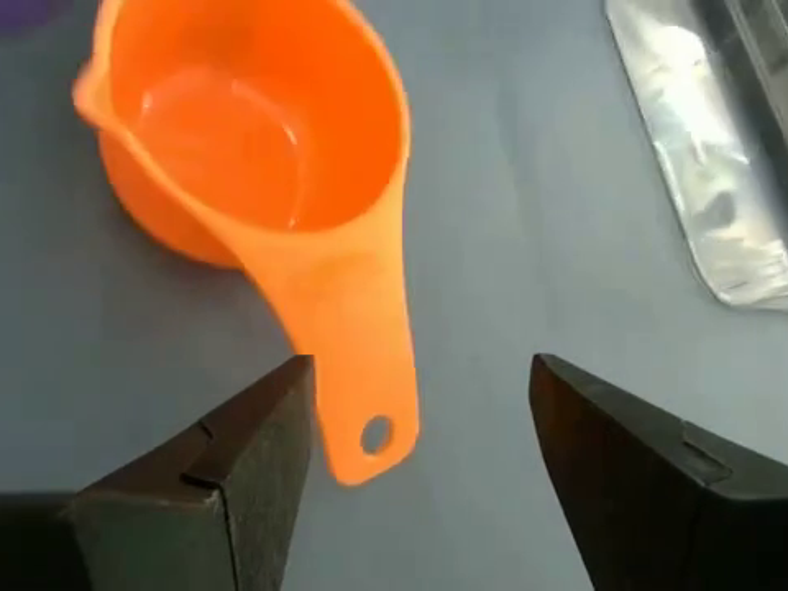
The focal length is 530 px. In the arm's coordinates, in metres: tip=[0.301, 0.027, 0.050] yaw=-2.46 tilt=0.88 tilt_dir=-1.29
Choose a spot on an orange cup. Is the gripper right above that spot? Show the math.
Orange cup: at (250, 140)
Where the gripper would land: (351, 428)
Error right in the picture ~ -0.037 m
Error up in the picture ~ 0.098 m
Picture right, in the arm's axes = (cos(yaw), sin(yaw)) = (cos(-2.46), sin(-2.46)) = (-0.777, -0.630)
Picture up, in the arm's axes = (-sin(yaw), cos(yaw)) = (0.630, -0.777)
Move = error right * picture right + error up * picture up = -0.037 * (-0.777, -0.630) + 0.098 * (0.630, -0.777) = (0.090, -0.053) m
New position = tip + move = (0.301, 0.027) + (0.090, -0.053) = (0.391, -0.026) m
Length of the move = sqrt(0.090**2 + (-0.053)**2) = 0.104 m
Lined up (within 0.02 m)? 0.104 >= 0.02, so no
